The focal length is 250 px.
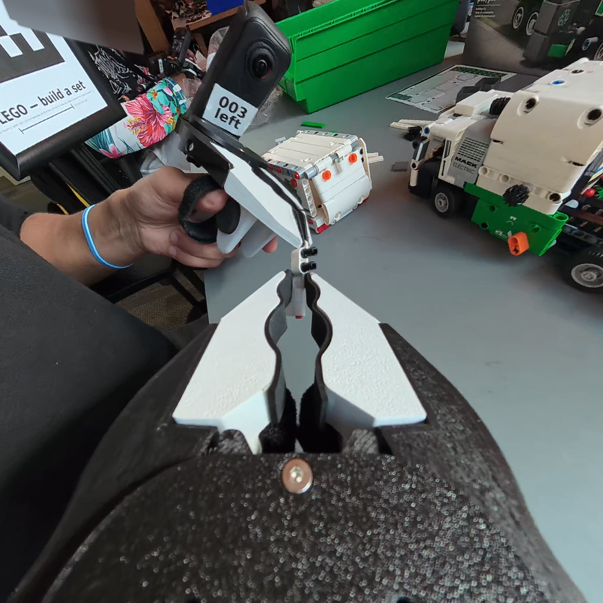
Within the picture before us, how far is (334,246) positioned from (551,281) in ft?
0.55

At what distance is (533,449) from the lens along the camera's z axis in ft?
0.44

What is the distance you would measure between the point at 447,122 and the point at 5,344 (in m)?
0.34

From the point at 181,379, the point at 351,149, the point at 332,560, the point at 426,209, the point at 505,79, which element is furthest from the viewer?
the point at 505,79

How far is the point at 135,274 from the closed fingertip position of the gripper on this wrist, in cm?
33.4

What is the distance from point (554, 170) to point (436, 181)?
0.10 metres

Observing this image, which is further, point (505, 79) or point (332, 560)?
point (505, 79)

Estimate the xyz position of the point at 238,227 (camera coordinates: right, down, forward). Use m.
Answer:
(-0.043, -0.051, 0.173)

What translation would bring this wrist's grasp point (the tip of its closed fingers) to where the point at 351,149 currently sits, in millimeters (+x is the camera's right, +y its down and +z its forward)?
(47, -125, 81)

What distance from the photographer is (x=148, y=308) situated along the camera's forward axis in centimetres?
132.8

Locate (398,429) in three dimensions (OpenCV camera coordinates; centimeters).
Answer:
(2.3, 3.1, 6.2)

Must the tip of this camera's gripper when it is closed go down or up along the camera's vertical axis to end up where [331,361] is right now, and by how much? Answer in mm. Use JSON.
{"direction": "down", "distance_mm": 34}

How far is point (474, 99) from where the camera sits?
0.20 meters

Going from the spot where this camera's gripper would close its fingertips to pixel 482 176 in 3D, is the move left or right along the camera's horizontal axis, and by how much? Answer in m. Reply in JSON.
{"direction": "right", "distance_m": 0.135}

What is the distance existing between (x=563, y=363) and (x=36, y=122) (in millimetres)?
669

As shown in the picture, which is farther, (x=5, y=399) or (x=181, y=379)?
(x=5, y=399)

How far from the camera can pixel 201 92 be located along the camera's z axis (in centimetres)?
20.6

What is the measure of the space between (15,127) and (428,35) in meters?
0.65

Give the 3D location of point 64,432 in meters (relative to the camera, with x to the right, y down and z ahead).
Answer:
(-0.147, 0.081, 0.157)

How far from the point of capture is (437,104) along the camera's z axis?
37.5cm

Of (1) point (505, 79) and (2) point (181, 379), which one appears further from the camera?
(1) point (505, 79)

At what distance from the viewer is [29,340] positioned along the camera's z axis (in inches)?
6.50

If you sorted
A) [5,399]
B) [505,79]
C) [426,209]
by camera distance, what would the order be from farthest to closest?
[505,79] > [426,209] > [5,399]

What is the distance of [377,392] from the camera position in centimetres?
7.0

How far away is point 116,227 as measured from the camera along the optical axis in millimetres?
242

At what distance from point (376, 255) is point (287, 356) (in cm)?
12.3

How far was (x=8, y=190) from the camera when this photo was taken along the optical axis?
2.57 metres
